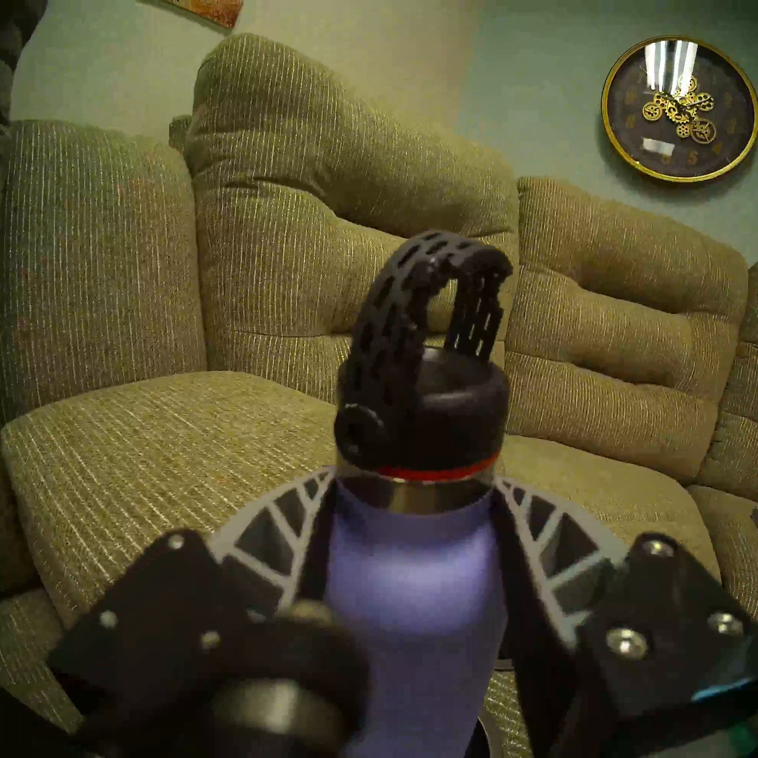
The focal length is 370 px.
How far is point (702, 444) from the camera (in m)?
0.910
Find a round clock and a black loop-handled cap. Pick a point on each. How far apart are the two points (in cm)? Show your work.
Round clock: pixel (679, 106), depth ≈ 112.6 cm
Black loop-handled cap: pixel (420, 409), depth ≈ 8.8 cm
Gap across the image ≈ 137.9 cm
Depth gap = 112.6 - 8.8 = 103.8 cm
Straight-line distance = √(gap across the image² + depth gap²) = √(137.9² + 103.8²) = 172.6 cm
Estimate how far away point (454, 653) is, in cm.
9.7
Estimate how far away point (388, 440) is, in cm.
9.0
